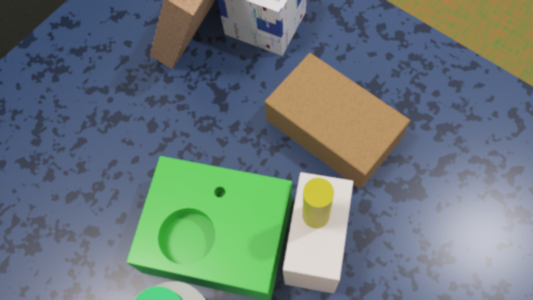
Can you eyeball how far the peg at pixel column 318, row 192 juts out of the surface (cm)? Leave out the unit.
5.0
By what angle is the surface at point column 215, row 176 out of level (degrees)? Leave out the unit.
0
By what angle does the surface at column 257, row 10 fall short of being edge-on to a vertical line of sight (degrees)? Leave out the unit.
0
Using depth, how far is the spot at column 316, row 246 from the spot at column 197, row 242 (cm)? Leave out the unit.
9.2
